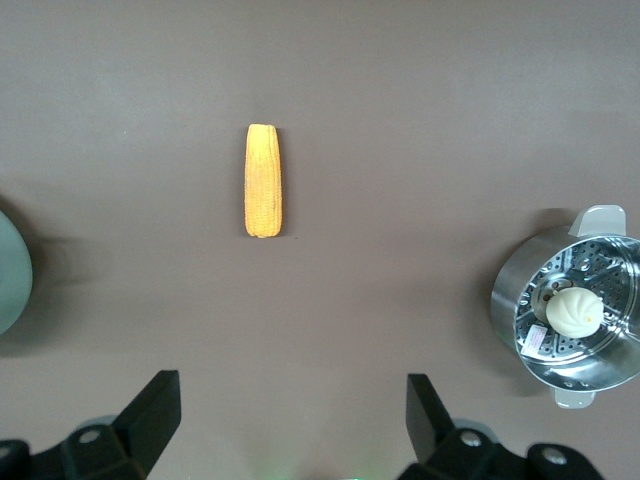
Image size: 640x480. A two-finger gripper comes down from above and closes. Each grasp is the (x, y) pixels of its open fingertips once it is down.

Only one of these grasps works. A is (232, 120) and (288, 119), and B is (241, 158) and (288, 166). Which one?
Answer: B

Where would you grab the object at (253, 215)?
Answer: [[241, 180], [289, 182]]

